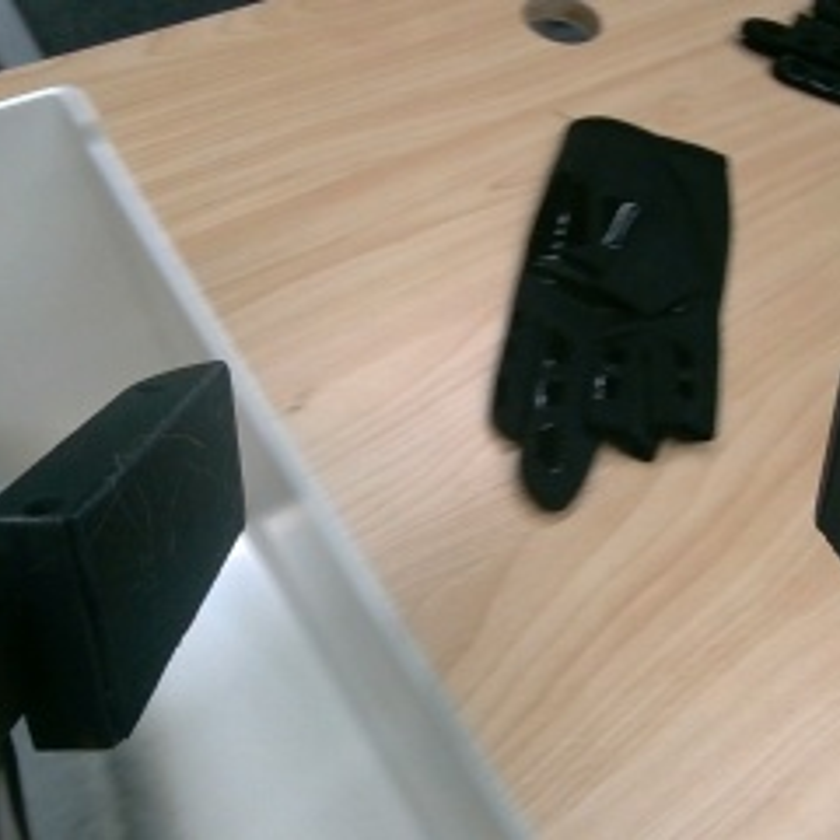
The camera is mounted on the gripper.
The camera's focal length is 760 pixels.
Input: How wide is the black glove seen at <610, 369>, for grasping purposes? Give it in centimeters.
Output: 9.1
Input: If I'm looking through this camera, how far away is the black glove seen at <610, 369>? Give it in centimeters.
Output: 32.3
